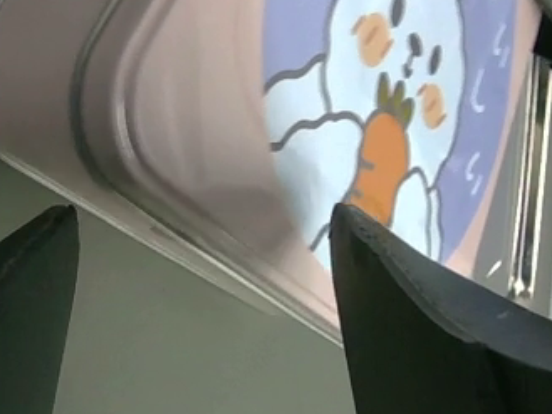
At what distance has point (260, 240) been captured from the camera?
0.137 metres

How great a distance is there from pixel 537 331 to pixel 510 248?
540mm

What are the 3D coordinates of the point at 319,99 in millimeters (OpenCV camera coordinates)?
(10, -24, 149)

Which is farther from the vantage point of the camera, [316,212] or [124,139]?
[316,212]

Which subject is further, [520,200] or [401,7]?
[520,200]

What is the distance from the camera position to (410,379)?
0.097 metres

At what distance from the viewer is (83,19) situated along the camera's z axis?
110 mm

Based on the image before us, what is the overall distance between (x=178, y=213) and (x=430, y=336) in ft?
0.159

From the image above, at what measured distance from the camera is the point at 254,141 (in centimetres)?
12.9

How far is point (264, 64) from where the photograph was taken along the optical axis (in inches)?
5.03

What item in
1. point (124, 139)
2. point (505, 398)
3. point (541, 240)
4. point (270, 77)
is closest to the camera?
point (505, 398)

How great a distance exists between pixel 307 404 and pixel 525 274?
401mm

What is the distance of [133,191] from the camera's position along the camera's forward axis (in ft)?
0.358

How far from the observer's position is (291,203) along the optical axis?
14.5cm

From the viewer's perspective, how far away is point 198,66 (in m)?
0.113

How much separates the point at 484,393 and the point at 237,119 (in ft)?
0.225

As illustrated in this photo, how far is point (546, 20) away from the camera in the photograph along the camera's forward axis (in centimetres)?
33.6

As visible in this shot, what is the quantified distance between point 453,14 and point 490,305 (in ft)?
0.449

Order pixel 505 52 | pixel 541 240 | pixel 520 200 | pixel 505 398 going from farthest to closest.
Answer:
1. pixel 541 240
2. pixel 520 200
3. pixel 505 52
4. pixel 505 398

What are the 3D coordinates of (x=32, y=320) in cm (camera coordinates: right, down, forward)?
(-4.1, 1.9, 11.0)

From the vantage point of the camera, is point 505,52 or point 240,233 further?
point 505,52

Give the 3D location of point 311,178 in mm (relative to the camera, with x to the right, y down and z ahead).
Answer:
(8, -7, 150)
